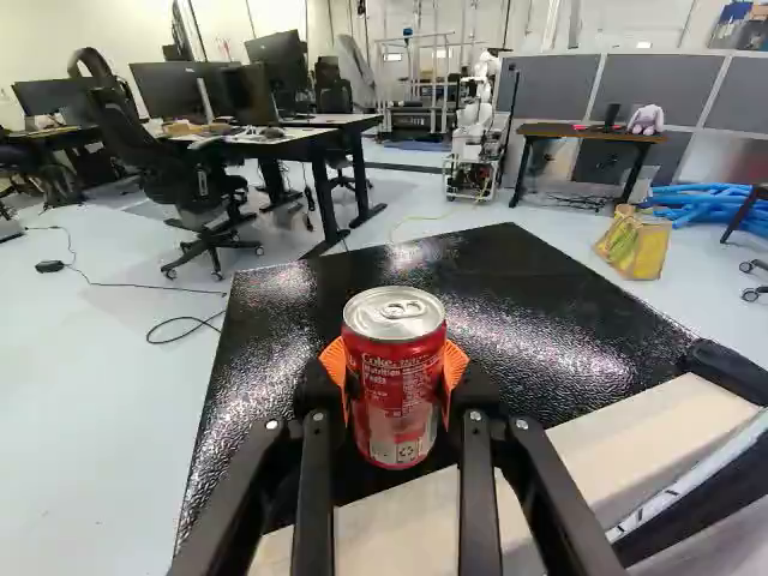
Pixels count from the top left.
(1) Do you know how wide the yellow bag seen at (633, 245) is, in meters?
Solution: ~0.389 m
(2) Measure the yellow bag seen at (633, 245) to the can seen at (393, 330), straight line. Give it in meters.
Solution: ~2.202 m
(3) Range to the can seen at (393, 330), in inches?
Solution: ~5.8 in
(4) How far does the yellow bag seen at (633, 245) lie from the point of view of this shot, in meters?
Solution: ~1.748 m
